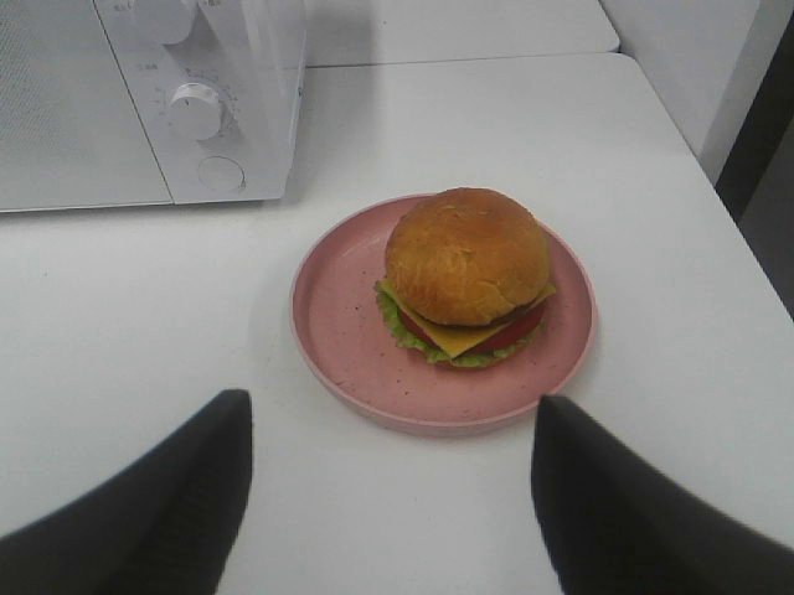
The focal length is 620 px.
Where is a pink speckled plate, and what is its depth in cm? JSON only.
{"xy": [349, 332], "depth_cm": 42.8}
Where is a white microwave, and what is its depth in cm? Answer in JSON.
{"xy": [113, 101], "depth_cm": 43.4}
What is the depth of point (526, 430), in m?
0.374
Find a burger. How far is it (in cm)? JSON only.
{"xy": [468, 274], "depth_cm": 34.6}
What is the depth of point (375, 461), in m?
0.368
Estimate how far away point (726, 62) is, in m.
0.512
